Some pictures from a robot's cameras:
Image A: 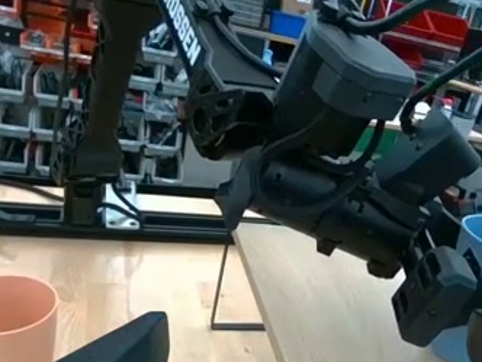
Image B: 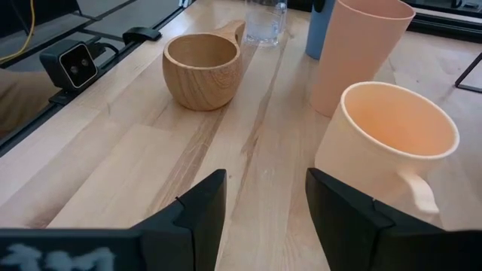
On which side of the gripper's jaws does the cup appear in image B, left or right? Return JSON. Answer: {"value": "right"}
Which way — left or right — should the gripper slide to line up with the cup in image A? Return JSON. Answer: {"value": "left"}
